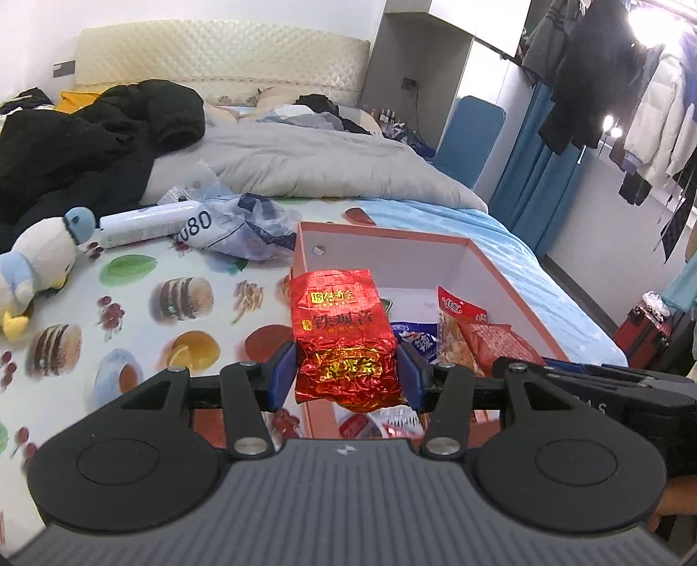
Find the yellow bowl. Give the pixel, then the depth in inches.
No yellow bowl in view.
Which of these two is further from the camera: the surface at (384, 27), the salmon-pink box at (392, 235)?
The surface at (384, 27).
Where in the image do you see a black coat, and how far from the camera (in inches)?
(87, 144), 18.6 inches
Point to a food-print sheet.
(131, 305)
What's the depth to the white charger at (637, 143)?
No white charger in this image.
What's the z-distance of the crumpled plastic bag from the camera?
20.0 inches.
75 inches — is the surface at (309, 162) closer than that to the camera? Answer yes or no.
Yes.
